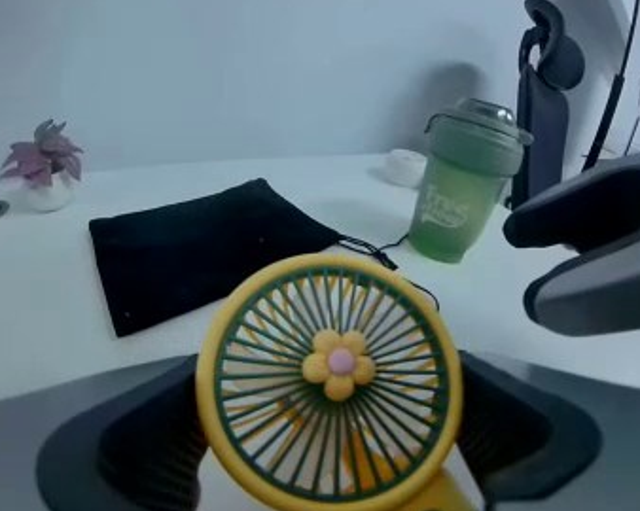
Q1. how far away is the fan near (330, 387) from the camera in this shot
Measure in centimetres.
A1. roughly 8.9 cm

